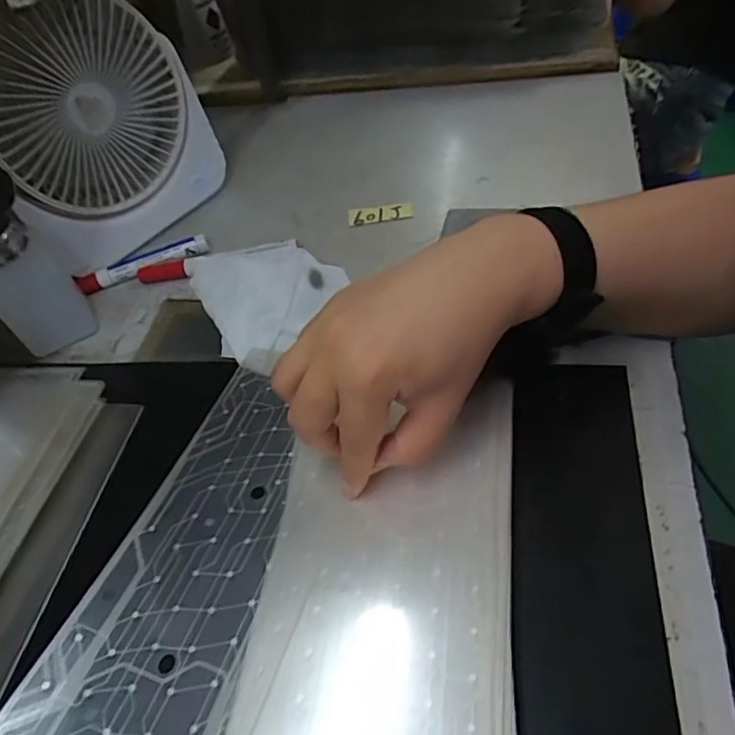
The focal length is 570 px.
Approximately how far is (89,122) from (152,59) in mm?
77

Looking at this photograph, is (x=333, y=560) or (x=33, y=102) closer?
(x=333, y=560)

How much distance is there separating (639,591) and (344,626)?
0.14m

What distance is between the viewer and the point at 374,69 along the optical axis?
2.324ft

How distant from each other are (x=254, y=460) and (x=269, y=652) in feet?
0.36

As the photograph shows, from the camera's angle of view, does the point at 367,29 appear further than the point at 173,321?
Yes

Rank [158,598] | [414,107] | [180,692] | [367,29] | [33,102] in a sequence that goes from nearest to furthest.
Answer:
[180,692] < [158,598] < [33,102] < [414,107] < [367,29]

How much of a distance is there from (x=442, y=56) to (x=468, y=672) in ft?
2.17

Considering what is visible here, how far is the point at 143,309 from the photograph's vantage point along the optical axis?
481 millimetres

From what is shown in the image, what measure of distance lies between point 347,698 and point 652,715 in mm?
130

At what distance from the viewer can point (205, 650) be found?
10.68 inches

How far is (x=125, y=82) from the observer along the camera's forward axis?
0.47m

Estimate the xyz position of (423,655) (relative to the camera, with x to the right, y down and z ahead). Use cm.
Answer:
(2.5, 12.8, 25.4)

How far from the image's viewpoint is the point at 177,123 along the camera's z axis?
1.667 ft

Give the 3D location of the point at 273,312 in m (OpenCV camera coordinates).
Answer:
(-0.070, -0.041, 0.427)

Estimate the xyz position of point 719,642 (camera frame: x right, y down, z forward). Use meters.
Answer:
(0.157, 0.123, 0.255)

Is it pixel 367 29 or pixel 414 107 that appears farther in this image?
pixel 367 29

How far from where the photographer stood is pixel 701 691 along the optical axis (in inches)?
9.71

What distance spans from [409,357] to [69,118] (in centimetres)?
36.6

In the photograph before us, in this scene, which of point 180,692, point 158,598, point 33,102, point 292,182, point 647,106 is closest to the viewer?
point 180,692

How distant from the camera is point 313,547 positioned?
0.969ft

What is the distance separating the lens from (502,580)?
0.890 feet

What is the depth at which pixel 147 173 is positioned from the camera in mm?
509
